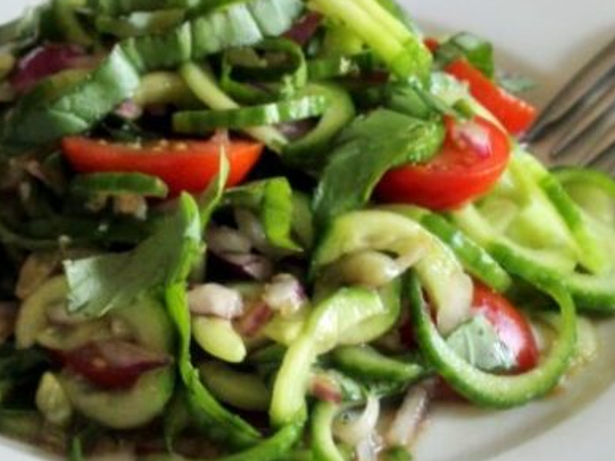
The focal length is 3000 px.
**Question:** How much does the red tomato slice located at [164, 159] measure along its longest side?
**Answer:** Roughly 3.6 cm at its longest.

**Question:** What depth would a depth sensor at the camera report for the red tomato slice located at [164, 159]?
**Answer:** Its depth is about 55.0 cm.

